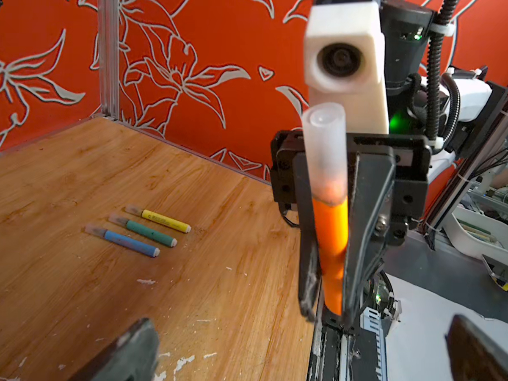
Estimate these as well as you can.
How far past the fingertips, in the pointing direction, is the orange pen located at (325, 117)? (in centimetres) 3.3 centimetres
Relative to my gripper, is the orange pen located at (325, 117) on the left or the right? right
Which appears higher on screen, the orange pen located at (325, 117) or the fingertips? the orange pen located at (325, 117)
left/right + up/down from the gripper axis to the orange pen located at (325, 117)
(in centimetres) 1.1 centimetres to the right, then 5.9 centimetres up
